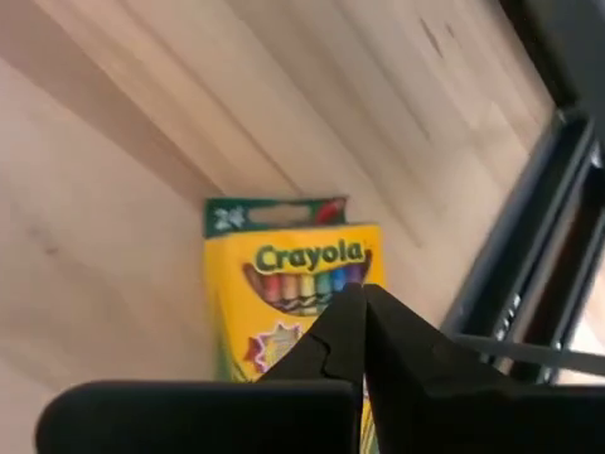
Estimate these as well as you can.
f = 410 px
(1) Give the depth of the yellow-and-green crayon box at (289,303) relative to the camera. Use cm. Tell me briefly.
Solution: It's 14.4 centimetres away.
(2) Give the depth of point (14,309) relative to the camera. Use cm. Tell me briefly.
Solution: It's 12.9 centimetres away.
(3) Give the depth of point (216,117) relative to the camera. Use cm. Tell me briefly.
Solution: It's 16.5 centimetres away.
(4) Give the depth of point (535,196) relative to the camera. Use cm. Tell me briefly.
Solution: It's 25.4 centimetres away.
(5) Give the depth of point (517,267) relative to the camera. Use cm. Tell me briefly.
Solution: It's 22.8 centimetres away.
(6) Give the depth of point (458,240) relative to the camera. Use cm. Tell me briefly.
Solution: It's 22.4 centimetres away.
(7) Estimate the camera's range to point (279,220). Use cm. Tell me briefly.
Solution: It's about 17.3 centimetres away.
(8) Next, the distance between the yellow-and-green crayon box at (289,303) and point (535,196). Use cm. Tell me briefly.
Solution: Straight line: 19.7 centimetres.
